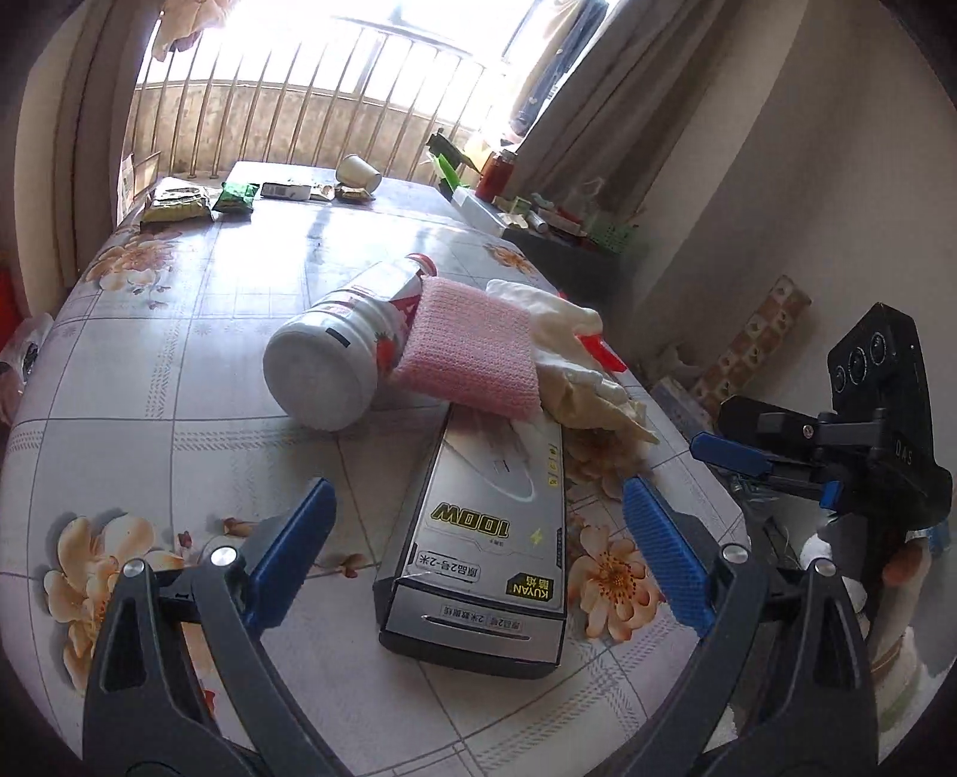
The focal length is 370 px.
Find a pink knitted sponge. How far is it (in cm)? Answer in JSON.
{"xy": [464, 353], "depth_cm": 21.3}
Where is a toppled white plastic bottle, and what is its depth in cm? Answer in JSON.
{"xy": [341, 353], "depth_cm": 16.6}
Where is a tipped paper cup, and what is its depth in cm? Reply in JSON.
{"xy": [359, 174], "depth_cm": 65.2}
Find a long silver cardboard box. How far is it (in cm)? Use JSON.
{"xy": [485, 550], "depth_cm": 15.7}
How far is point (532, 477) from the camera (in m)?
0.20
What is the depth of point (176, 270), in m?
0.24
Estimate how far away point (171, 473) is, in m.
0.14
